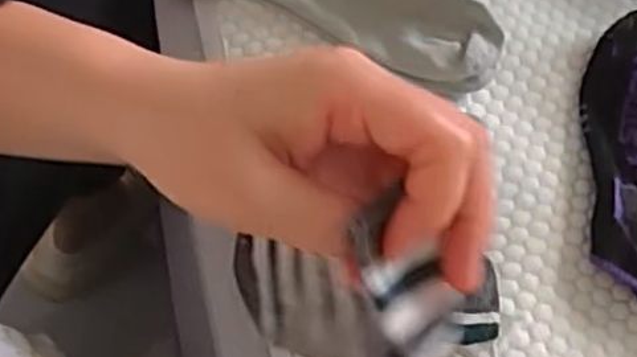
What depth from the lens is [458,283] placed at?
282 mm

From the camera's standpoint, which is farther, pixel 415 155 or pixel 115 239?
pixel 115 239

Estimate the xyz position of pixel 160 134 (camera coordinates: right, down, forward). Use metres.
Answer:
(-0.052, -0.015, 0.272)

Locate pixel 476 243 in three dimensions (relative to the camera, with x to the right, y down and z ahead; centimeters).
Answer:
(5.0, 2.0, 27.9)

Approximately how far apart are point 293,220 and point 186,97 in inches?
2.11

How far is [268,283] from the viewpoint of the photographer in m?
0.398

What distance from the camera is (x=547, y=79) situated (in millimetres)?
544

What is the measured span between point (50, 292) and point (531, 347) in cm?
61.3

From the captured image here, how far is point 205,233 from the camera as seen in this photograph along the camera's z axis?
0.497 meters

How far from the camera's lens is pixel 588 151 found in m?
0.526

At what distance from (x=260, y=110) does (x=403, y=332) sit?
82 mm

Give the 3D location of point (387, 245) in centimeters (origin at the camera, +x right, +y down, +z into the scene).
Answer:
(2.1, 2.1, 27.1)

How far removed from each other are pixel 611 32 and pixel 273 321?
0.300m

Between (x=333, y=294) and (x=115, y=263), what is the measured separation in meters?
0.602

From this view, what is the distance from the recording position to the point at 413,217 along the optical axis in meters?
0.266

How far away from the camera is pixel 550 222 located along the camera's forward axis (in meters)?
0.502

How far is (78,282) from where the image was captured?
919 mm

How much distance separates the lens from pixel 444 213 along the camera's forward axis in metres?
0.265

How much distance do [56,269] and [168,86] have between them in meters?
0.684
